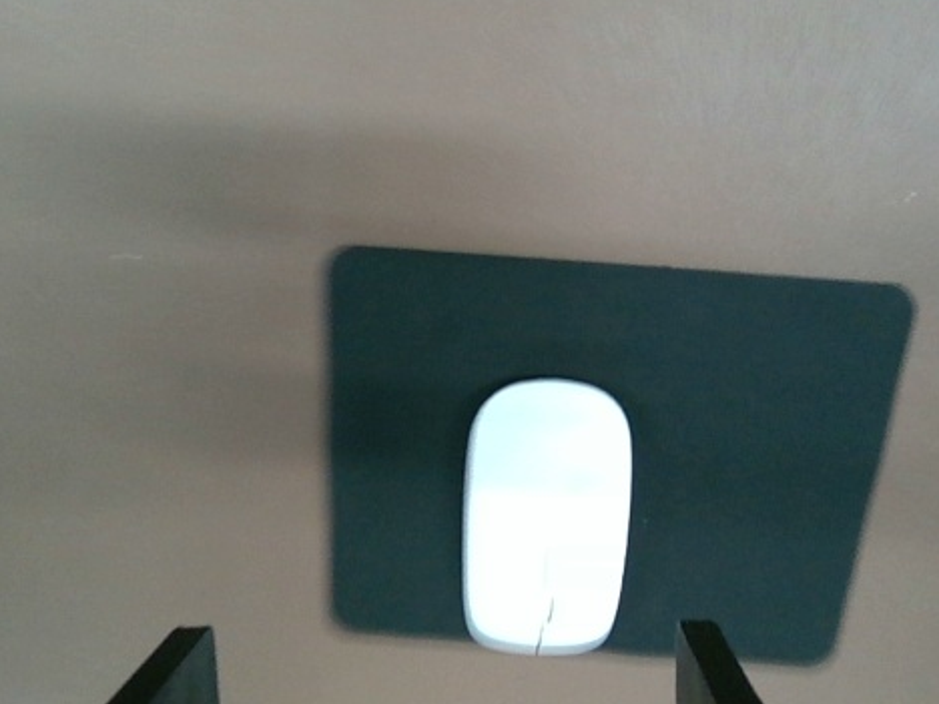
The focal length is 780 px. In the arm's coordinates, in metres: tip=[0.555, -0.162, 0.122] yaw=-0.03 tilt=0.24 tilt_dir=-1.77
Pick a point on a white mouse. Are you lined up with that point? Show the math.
White mouse: at (548, 446)
Where the gripper would land: (485, 405)
Error right in the picture ≈ 0.023 m
Error up in the picture ≈ -0.015 m
Picture right, in the arm's axes = (cos(yaw), sin(yaw)) = (cos(-0.03), sin(-0.03)) = (1.000, -0.030)
Picture up, in the arm's axes = (-sin(yaw), cos(yaw)) = (0.030, 1.000)
Move = error right * picture right + error up * picture up = 0.023 * (1.000, -0.030) + (-0.015) * (0.030, 1.000) = (0.023, -0.016) m
New position = tip + move = (0.555, -0.162) + (0.023, -0.016) = (0.578, -0.178) m
Length of the move = sqrt(0.023^2 + (-0.016)^2) = 0.028 m
Lined up (within 0.02 m)? 0.028 >= 0.02, so no
